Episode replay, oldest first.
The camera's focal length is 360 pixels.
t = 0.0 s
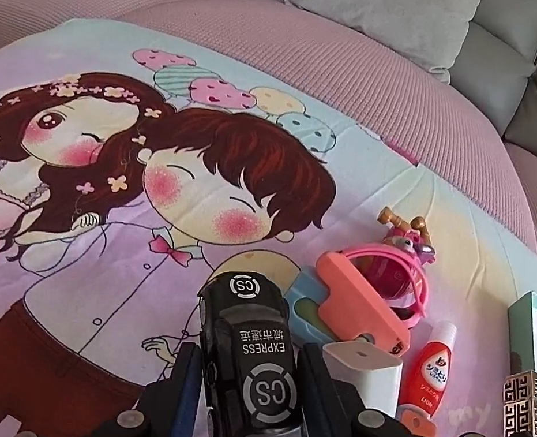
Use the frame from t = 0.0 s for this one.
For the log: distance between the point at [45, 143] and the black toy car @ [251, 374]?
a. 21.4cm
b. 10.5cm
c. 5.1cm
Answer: a
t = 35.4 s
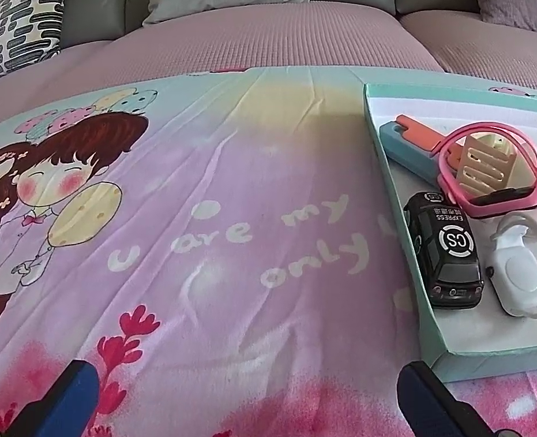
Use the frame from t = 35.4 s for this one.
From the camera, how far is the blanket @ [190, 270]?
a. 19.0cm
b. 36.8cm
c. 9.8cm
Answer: a
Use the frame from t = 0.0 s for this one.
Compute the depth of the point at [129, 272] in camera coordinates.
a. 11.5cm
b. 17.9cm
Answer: b
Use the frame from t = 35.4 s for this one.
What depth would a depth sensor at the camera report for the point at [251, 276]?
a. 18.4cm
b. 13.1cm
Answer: a
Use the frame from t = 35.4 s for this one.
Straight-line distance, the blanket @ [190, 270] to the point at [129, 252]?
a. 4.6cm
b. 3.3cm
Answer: a
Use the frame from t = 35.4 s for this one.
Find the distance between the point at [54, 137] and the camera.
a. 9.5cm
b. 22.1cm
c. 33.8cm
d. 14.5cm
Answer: c
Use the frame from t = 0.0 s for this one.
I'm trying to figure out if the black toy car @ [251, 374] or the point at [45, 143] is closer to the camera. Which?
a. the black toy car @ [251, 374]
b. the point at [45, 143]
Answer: a
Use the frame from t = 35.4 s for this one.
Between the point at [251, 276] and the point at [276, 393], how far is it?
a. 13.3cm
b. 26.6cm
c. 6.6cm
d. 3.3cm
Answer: c
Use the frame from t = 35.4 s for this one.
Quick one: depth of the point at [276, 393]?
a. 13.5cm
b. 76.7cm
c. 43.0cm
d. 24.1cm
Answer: a
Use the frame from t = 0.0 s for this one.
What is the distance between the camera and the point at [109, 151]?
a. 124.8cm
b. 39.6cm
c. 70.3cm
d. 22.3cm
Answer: d
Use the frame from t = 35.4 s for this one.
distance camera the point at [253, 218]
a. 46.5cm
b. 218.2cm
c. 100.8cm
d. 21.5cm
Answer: d
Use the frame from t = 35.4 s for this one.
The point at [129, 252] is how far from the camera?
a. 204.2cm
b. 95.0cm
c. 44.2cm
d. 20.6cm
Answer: d
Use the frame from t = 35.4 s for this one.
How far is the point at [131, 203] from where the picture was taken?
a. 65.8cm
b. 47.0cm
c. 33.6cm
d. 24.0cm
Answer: d
